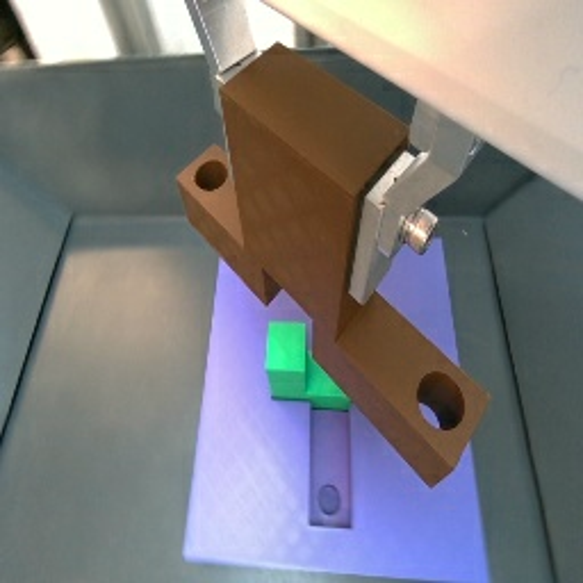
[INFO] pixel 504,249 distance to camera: 39.4 cm
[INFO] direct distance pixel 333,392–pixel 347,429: 3.7 cm
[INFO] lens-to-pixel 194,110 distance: 37.6 cm
